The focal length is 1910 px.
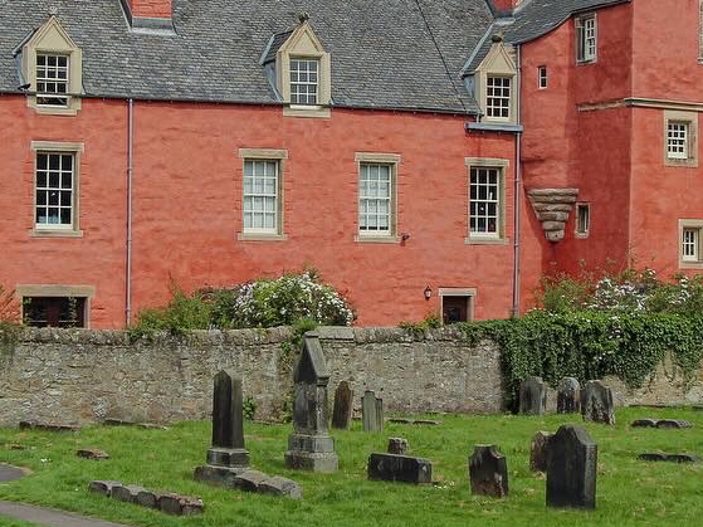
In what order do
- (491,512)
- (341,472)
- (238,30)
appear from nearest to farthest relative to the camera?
(491,512) → (341,472) → (238,30)

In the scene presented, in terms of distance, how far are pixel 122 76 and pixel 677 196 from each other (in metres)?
15.3

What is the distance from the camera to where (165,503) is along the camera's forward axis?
23628 mm

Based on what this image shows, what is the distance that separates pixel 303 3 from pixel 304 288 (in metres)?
10.3

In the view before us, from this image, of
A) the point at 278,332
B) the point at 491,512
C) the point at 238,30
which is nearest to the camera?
the point at 491,512

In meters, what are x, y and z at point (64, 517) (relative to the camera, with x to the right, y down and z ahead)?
(-3.53, 3.12, 23.55)

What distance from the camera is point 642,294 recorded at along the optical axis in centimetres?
4719

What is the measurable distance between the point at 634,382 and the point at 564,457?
2098 centimetres

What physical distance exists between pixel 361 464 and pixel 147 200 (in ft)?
62.3

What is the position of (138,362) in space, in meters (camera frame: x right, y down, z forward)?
(-4.25, 1.99, 38.23)

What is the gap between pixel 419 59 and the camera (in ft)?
170

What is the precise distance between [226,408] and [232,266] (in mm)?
20758

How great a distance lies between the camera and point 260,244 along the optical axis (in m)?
48.1

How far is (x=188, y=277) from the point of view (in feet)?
155

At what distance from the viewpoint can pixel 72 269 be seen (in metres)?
45.9

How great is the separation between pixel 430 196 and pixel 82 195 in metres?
9.61

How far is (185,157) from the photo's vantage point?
47.2 m

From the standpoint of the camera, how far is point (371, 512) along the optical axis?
23.5 m

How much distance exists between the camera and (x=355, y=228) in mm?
49180

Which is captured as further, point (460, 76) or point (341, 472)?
point (460, 76)

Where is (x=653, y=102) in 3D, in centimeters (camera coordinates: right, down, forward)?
(800, -427, 5054)

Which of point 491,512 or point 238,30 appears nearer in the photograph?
point 491,512

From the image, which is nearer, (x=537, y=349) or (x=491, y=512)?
(x=491, y=512)
